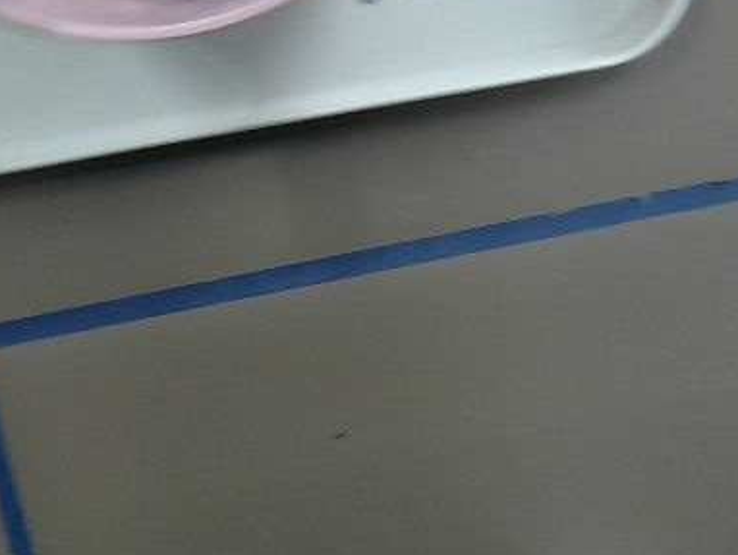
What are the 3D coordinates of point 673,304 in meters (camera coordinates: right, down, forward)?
(0.120, 0.011, 0.358)

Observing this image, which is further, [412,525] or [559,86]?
[412,525]

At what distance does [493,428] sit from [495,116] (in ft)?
0.408

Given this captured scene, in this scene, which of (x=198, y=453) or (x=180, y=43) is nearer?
(x=180, y=43)

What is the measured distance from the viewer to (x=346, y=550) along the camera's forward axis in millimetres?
374

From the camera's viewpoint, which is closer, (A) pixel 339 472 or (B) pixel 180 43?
(B) pixel 180 43

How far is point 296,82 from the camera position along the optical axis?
13.06 inches

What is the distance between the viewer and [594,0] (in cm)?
32.9

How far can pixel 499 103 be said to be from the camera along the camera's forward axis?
34.0cm

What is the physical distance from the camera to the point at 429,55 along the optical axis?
33.2 centimetres

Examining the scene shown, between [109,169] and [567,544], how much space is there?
23.9 cm

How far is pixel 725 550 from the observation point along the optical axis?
0.379 metres

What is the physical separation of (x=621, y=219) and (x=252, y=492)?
0.183 metres

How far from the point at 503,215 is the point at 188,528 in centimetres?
18.0

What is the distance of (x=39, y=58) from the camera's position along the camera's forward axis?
328 mm

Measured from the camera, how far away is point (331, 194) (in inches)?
13.59

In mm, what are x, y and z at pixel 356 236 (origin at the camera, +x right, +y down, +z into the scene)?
(-5, -16, 349)

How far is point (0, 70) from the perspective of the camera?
0.328m

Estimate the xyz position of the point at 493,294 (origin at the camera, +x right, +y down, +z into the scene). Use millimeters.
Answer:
(49, 7, 355)

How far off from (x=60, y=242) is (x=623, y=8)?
0.753ft

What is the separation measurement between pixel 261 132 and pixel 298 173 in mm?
21
